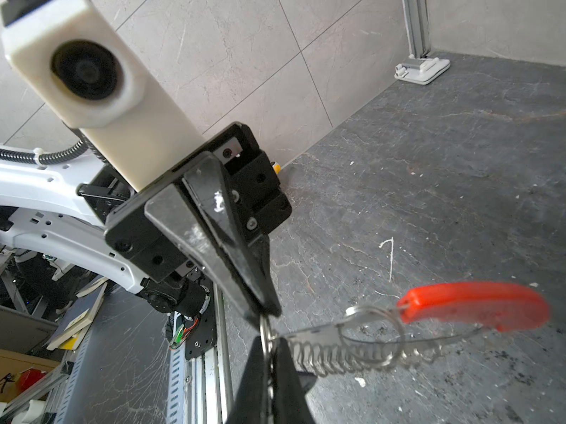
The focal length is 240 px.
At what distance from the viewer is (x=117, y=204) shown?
223mm

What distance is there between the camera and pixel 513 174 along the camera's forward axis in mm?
349

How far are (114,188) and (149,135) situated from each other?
5.84 inches

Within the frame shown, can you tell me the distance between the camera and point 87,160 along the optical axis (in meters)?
0.240

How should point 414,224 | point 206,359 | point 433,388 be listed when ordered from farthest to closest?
point 206,359, point 414,224, point 433,388

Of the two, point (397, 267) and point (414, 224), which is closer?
point (397, 267)

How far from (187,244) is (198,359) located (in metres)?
0.428

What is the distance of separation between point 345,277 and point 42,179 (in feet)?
1.306

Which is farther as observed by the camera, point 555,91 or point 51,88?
point 555,91

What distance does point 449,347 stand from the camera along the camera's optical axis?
0.277 meters

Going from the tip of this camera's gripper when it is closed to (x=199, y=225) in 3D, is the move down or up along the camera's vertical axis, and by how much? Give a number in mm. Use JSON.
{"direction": "up", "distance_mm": 45}

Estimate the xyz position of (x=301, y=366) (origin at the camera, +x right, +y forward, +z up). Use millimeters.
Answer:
(18, 244, -148)

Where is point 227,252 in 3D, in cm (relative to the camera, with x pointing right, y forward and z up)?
(-2.5, 10.5, -1.7)

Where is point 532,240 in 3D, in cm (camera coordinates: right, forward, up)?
(29.3, 29.6, -3.1)

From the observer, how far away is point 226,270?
0.322 ft

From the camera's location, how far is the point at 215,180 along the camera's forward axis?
0.379ft

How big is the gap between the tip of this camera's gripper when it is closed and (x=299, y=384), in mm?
28

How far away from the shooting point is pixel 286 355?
79mm

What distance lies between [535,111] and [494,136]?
0.061m

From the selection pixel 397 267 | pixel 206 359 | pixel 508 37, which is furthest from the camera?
pixel 508 37

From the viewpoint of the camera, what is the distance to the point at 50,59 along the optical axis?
78 millimetres

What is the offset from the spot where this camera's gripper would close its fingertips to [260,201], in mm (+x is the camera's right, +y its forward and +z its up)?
(-11, 75, 58)

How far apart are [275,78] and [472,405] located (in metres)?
0.652

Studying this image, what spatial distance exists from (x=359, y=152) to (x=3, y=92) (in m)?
0.761

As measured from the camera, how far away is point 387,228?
397mm

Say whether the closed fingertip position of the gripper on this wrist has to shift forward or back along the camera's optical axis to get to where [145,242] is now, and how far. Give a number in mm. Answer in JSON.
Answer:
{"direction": "forward", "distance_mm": 37}

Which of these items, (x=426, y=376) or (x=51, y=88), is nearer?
(x=51, y=88)
